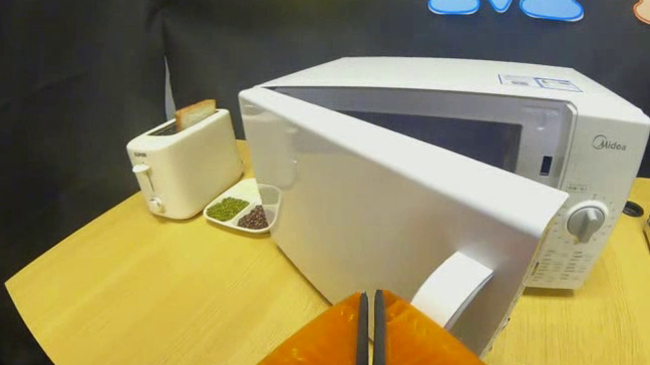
Q: Guess how far the door handle seen at x=452, y=290 is from the lens. (in centimeters)
A: 12.5 cm
Q: Could you work out the distance between the point at x=464, y=35 and the door handle seen at x=452, y=290 (centimeters)?
A: 65.6 cm
Q: Would you say the point at x=552, y=318 lies more than 10 cm from where the camera is?
A: Yes
Q: Which is further into the scene, the point at x=517, y=50 or the point at x=292, y=237?
A: The point at x=517, y=50
Q: Judging from the image, how far is the point at x=432, y=190 from the point at x=517, y=50 (centimeters)?
A: 61.7 cm
Q: What's the z-distance of the point at x=292, y=188 from the camera (centimeters)?
A: 28.7 cm
Q: I need to know which is nearer the camera, the point at x=432, y=190 or the point at x=129, y=20.
A: The point at x=432, y=190
